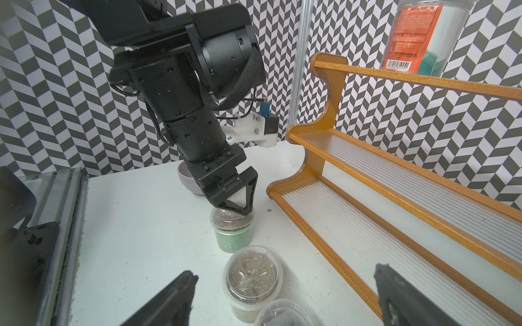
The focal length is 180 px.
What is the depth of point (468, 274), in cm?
33.3
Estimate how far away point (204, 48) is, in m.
0.17
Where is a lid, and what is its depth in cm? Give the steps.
Position in the image: (283, 313)
Endpoints: (259, 312), (305, 312)
Size in the image = 305 - 259 = 46 px
Actual size: about 5.3 cm
Depth = focal length * actual size / size in the image = 180 * 5.3 / 46 = 20.7 cm
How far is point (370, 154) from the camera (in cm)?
34.9
